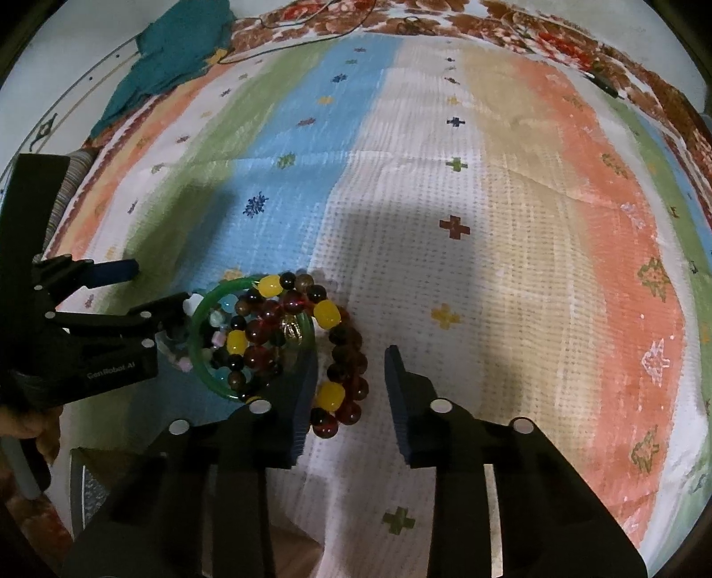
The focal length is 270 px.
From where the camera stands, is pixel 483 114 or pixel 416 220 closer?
pixel 416 220

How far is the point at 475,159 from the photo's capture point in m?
0.18

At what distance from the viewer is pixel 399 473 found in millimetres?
112

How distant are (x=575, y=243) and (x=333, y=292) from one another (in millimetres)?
168

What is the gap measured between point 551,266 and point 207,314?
213 millimetres

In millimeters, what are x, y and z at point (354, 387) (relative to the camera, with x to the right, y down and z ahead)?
(0, 47, 127)

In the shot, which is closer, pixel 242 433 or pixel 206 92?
pixel 242 433

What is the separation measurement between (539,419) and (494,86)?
350mm

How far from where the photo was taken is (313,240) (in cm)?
17.0

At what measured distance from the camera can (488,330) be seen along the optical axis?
133 mm

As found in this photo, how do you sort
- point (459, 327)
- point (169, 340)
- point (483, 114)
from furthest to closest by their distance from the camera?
point (483, 114)
point (169, 340)
point (459, 327)

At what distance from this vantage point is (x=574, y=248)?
14.1 cm

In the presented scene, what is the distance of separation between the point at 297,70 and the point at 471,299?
0.39 m

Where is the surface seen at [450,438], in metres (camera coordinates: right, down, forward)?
(0.026, 0.040, 0.064)

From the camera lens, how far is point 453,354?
13.1 centimetres

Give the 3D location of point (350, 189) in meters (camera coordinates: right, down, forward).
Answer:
(-0.004, -0.071, 0.182)

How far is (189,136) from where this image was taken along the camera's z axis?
26.7 cm

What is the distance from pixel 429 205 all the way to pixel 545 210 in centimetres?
8.8

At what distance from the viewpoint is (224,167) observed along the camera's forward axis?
222mm

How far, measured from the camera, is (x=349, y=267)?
0.523 ft

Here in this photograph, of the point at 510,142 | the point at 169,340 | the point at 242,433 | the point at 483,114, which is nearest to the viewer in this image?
the point at 242,433

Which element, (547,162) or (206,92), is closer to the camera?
(547,162)

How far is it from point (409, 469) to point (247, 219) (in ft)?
0.63
